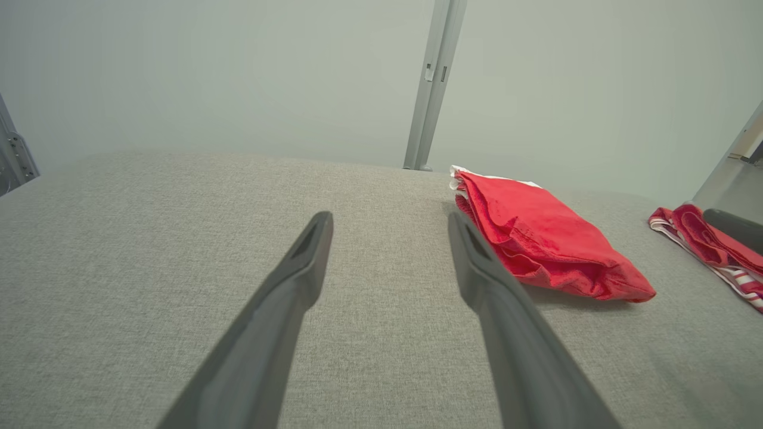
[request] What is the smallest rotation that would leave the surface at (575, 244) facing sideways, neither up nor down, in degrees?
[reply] 79
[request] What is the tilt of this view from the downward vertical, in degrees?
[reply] 54
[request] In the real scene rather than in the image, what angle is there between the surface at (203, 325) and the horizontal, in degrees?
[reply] 0
